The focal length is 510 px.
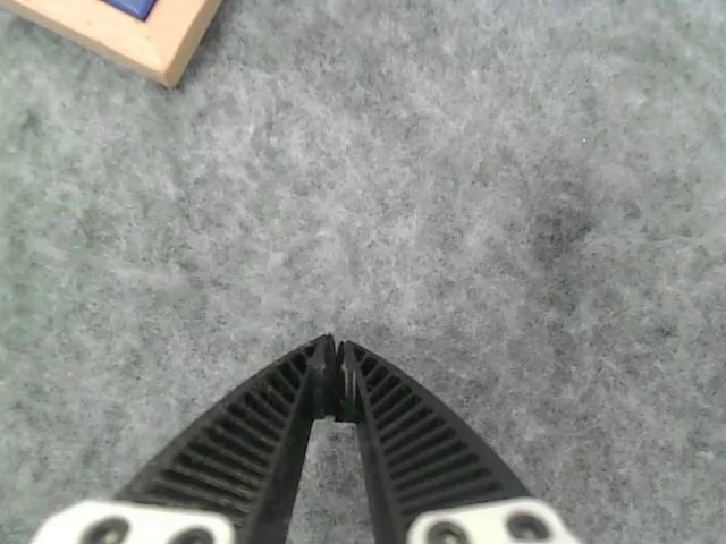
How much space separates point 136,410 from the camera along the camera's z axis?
0.413 ft

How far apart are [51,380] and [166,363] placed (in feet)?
0.086

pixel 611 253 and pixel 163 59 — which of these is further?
pixel 611 253

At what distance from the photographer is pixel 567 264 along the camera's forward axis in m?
0.148

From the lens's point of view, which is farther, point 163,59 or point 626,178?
point 626,178

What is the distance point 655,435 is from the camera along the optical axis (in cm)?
15.0

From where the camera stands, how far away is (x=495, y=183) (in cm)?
14.6

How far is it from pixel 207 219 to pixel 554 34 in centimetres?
11.4

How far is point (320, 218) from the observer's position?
0.447ft

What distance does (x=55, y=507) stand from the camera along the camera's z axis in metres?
0.122

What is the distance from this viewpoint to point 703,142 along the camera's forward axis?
0.158m

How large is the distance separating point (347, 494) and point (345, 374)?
0.040 m

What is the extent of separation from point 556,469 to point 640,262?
0.065 m

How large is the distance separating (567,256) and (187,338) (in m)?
0.107

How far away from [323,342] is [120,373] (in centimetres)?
5.1

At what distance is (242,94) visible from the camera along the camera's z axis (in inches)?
5.31

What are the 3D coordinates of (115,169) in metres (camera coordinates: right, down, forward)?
(-0.065, -0.026, 0.128)

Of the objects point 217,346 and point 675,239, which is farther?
point 675,239

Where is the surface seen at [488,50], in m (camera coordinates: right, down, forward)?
(0.033, -0.064, 0.148)

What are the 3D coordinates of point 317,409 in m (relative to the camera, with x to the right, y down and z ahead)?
(-0.013, 0.030, 0.112)

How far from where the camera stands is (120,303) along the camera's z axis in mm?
126
